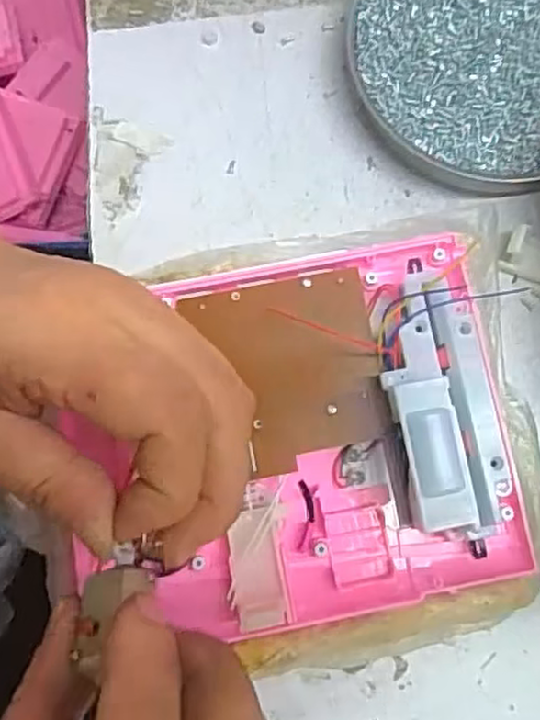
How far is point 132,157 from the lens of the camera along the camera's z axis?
1.110 ft

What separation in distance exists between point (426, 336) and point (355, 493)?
2.61 inches

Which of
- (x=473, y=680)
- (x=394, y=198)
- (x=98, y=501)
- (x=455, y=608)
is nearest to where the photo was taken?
(x=98, y=501)

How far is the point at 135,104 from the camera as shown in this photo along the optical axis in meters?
0.341

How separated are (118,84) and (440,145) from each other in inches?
6.18

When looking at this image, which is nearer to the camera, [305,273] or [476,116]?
[305,273]

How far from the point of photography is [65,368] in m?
0.182

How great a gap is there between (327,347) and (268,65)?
155 millimetres

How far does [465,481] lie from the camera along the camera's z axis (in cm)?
23.4

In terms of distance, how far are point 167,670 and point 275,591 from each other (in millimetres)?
92

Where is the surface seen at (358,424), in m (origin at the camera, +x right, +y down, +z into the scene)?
(0.034, 0.024, 0.269)

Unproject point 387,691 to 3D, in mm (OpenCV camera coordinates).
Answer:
(47, 132, 287)

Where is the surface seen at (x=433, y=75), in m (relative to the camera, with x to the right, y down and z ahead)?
(0.075, -0.130, 0.316)

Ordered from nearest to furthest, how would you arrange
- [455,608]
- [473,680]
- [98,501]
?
[98,501] < [455,608] < [473,680]

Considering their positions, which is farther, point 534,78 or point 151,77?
point 151,77

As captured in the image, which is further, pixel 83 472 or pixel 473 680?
pixel 473 680

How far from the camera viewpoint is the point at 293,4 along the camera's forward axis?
0.347 m

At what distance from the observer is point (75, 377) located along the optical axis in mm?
181

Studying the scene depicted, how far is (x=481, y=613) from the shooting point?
0.853 feet

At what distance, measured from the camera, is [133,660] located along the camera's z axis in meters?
0.168

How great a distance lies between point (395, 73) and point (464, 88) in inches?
1.27

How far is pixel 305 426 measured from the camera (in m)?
0.271
